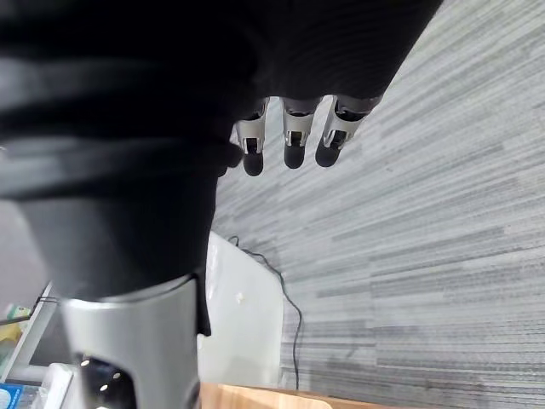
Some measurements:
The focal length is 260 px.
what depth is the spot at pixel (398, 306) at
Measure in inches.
about 27.1 inches
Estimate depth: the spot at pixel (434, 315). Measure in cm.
about 61.8 centimeters
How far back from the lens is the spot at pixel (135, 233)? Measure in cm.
about 6.2 centimeters
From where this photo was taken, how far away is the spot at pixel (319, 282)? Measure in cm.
about 92.0 centimeters
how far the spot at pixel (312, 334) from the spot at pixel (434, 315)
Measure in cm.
about 37.7 centimeters
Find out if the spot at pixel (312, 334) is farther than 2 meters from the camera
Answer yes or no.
no
